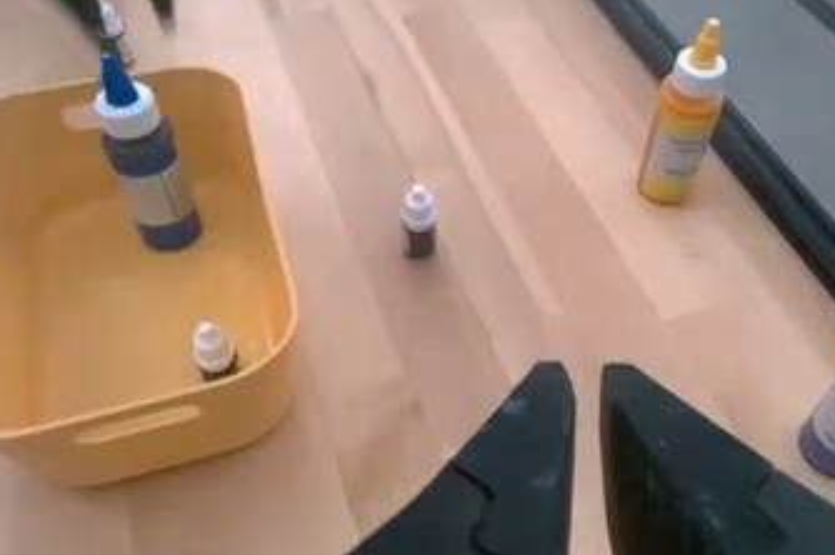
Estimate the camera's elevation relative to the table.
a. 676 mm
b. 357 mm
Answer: b.
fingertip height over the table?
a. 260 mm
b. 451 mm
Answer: a.
